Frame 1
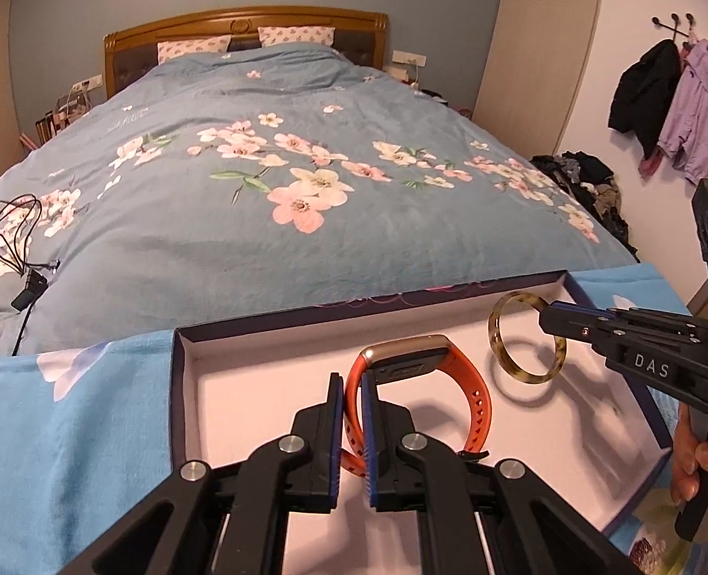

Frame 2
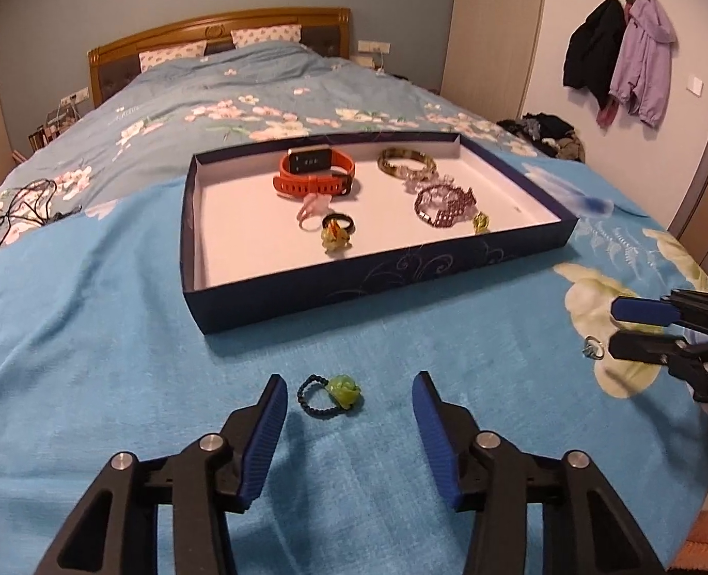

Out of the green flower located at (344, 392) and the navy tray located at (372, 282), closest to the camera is the green flower.
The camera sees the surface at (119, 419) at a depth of 11.1 cm.
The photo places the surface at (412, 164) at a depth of 31.7 cm.
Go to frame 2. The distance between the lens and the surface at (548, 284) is 20.4 cm.
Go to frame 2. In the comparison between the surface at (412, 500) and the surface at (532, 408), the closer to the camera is the surface at (412, 500).
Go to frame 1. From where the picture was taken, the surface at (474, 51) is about 176.5 cm away.
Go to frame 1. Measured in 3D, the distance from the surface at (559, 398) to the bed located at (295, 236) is 30.5 cm.
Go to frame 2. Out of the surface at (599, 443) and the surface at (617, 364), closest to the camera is the surface at (599, 443).
